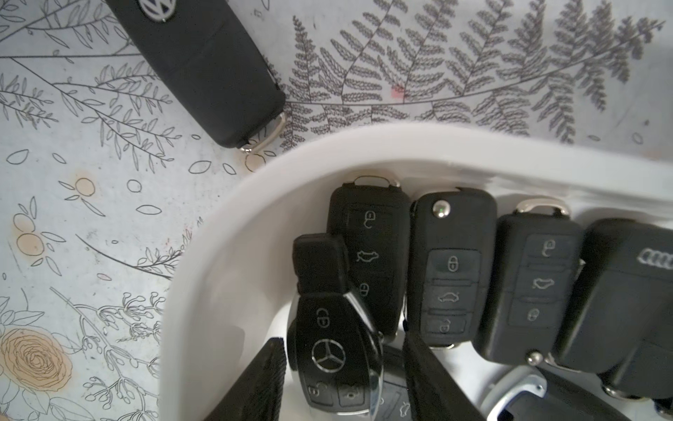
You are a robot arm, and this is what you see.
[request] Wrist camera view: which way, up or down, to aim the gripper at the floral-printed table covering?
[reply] up
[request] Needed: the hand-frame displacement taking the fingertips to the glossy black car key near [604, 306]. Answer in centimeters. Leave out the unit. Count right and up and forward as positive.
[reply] (10.5, 1.5, 0.5)
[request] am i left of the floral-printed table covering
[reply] No
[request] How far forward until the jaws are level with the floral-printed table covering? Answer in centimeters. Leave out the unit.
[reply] 4.0
